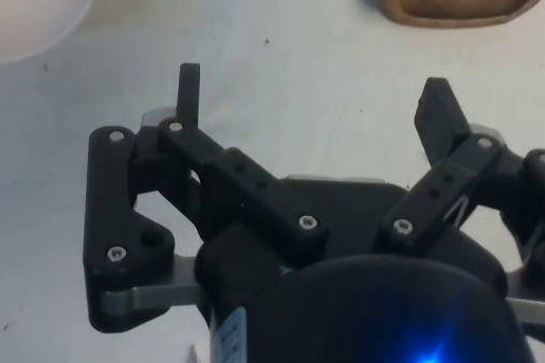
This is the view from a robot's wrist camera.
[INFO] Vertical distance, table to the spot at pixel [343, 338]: 26 cm
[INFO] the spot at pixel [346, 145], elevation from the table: 0 cm
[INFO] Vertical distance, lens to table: 32 cm
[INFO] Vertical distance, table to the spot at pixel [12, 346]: 0 cm
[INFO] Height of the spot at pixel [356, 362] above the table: 27 cm
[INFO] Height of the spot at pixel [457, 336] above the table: 27 cm
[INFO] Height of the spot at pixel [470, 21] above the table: 2 cm
